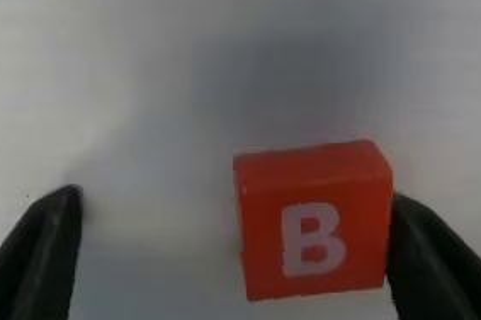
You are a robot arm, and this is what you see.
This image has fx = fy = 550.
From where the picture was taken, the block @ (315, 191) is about 11 centimeters away.
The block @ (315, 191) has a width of 3 centimeters.
